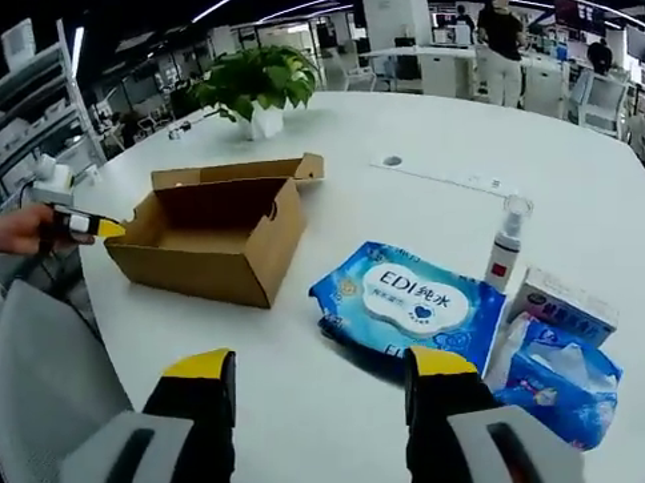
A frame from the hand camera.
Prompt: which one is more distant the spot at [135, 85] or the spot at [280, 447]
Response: The spot at [135, 85].

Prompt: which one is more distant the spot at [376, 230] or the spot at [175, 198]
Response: The spot at [175, 198].

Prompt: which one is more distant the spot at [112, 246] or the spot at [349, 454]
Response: The spot at [112, 246].

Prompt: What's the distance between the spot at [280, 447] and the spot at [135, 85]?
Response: 637.9 centimetres.

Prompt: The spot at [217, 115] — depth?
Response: 130.9 centimetres.

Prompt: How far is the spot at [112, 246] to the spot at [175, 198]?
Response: 16.0 centimetres.

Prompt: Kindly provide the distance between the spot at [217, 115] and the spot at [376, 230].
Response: 128.9 centimetres.

